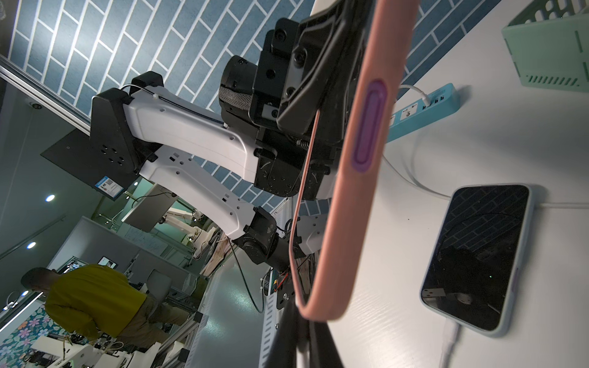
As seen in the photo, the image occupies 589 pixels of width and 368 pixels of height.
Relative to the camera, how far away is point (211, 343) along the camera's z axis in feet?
1.770

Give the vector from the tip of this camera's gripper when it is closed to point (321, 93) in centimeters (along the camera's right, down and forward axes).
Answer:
(1.5, -10.3, 2.7)

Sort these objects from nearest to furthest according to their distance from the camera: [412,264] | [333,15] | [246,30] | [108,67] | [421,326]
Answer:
[333,15] → [421,326] → [412,264] → [246,30] → [108,67]

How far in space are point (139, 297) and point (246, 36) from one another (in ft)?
7.271

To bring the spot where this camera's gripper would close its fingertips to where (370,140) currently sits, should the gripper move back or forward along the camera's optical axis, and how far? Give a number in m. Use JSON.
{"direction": "back", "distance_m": 0.043}

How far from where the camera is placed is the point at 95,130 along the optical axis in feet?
0.971

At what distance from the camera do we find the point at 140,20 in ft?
1.640

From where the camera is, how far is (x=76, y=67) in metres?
0.556

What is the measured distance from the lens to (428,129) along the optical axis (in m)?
0.396

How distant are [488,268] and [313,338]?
230mm

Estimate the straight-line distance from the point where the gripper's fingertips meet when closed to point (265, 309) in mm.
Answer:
402

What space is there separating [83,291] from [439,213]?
2471mm

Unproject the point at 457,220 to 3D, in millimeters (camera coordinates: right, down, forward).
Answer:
(194, 36, 248)

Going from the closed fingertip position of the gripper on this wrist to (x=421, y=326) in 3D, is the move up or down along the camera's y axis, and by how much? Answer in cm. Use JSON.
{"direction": "down", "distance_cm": 8.8}

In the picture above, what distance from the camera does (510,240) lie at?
0.657ft

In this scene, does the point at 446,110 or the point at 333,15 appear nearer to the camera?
the point at 333,15

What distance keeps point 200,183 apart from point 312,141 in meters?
0.279

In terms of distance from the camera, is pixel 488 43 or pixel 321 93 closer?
pixel 321 93

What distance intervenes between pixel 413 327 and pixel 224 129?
0.315 metres

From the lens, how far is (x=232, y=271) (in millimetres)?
725

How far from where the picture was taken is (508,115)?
0.947ft

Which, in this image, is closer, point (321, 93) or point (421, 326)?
point (321, 93)

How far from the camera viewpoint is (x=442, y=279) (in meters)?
0.225

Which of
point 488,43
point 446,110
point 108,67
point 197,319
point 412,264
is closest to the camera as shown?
point 412,264

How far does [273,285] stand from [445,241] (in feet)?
1.161

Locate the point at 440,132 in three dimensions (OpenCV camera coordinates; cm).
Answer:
(25.7, -9.3, 36.6)

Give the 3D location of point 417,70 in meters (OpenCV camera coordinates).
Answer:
(0.325, -0.293, 0.547)
